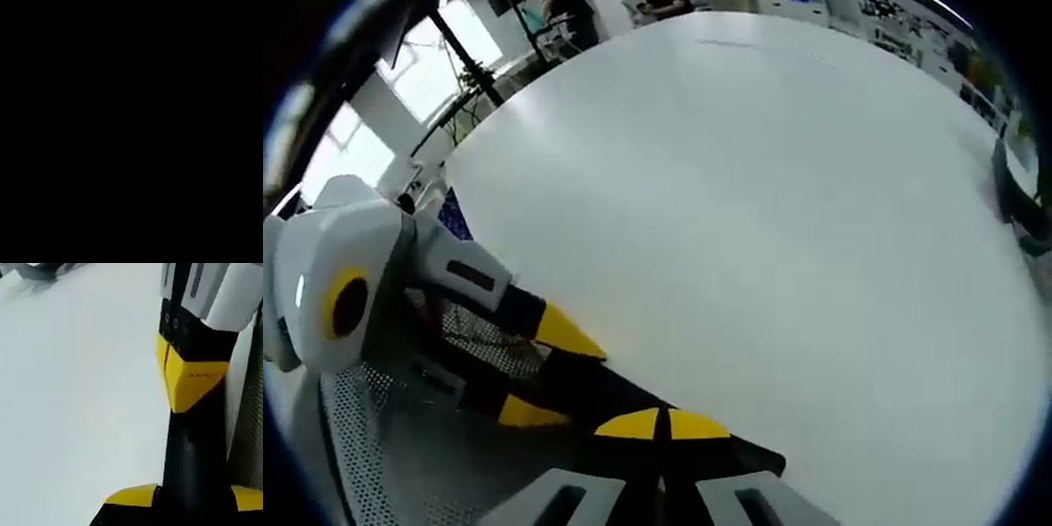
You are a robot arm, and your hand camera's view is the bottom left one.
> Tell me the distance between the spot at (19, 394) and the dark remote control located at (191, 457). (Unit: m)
Roughly 0.20 m.
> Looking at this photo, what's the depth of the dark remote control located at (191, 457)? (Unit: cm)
Roughly 11 cm.
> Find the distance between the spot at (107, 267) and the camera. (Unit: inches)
Roughly 16 in.
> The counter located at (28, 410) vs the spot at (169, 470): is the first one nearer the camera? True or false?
False.
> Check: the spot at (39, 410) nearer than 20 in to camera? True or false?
True.
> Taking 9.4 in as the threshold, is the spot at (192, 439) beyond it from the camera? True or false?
False.
